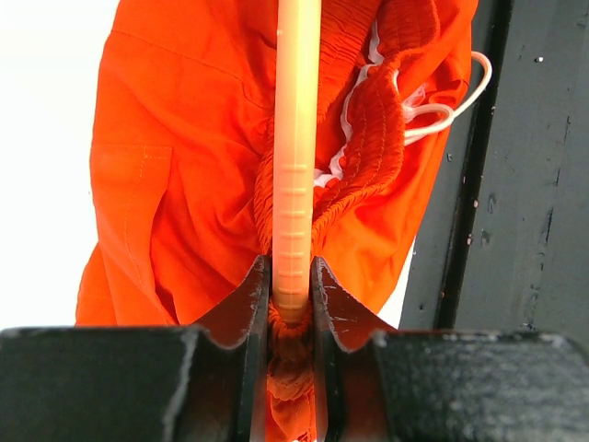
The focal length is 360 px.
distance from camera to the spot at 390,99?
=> 21 centimetres
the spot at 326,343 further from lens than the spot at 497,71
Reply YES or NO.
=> NO
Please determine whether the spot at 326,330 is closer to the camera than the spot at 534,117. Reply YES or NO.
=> YES
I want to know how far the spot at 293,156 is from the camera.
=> 11 centimetres
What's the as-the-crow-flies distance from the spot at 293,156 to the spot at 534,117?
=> 27 centimetres
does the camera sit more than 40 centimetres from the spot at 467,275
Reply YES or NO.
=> NO
